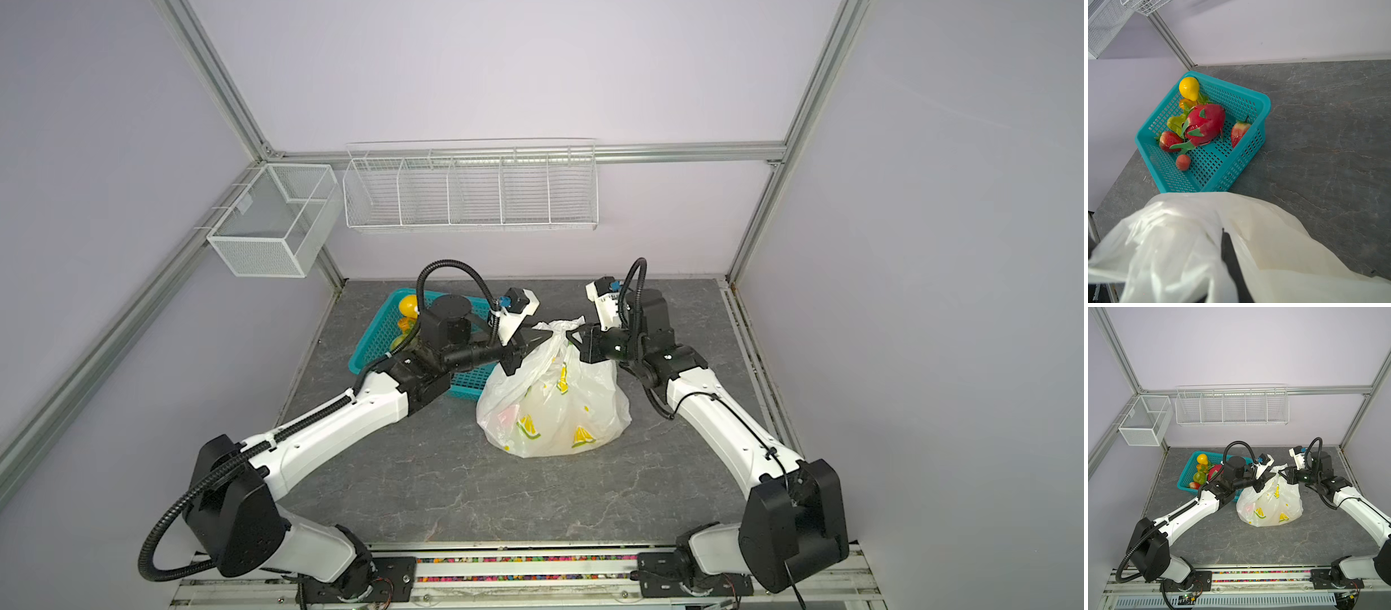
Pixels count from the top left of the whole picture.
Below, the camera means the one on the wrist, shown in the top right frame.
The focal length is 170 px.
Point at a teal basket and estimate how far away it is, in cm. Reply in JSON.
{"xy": [1264, 105], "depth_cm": 30.7}
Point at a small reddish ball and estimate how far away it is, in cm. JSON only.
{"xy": [1183, 162], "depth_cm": 46.2}
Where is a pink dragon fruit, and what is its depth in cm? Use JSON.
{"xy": [1206, 123], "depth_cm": 41.6}
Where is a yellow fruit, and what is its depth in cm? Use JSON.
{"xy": [1188, 87], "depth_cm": 48.2}
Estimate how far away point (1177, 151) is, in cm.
53.6
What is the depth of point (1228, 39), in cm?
56.1
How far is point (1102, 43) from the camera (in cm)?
46.1
